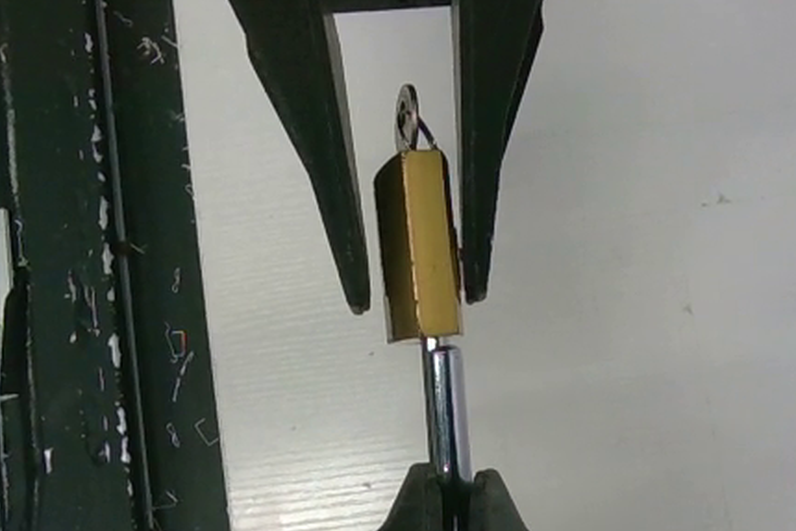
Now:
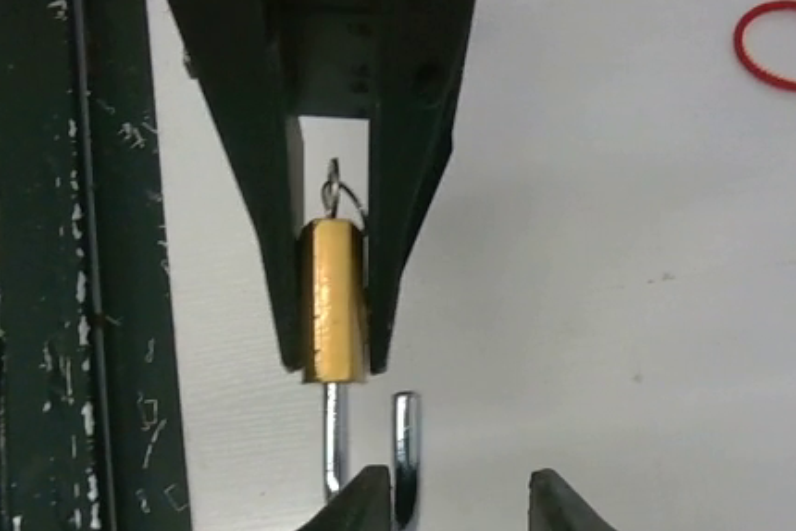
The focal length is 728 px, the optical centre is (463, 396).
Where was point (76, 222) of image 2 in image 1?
[96, 145]
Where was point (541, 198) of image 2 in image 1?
[587, 114]
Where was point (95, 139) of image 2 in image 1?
[113, 56]
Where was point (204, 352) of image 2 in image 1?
[231, 281]
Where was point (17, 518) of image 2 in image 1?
[48, 451]
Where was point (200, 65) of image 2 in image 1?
moved
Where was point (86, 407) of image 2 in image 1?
[112, 339]
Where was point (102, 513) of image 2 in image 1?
[132, 447]
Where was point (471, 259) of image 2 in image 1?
[510, 182]
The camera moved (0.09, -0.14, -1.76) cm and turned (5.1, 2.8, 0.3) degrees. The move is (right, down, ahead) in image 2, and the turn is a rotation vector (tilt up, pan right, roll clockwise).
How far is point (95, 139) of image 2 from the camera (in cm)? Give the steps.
In image 1: (113, 56)
Lens distortion: small
Corrected for the turn = (113, 56) rotated by (-5.1, -2.8, -0.3) degrees = (80, 127)
Disparity in x = 80 - 95 = -15 px
Pixels from centre = 80 - 463 = -383 px
Depth = (focal length · move right - pixels from centre · move ahead) / disparity = (728 · 0.09 - (-383) · (-1.76)) / (-15) = (65.52 - 674.08) / (-15) = -608.56 / (-15) = 40.6 cm
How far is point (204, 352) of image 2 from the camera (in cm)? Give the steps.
In image 1: (231, 281)
Lens distortion: small
Corrected for the turn = (231, 281) rotated by (-5.1, -2.8, -0.3) degrees = (193, 347)
Disparity in x = 193 - 204 = -11 px
Pixels from centre = 193 - 463 = -270 px
Depth = (focal length · move right - pixels from centre · move ahead) / disparity = (728 · 0.09 - (-270) · (-1.76)) / (-11) = (65.52 - 475.2) / (-11) = -409.68 / (-11) = 37.2 cm
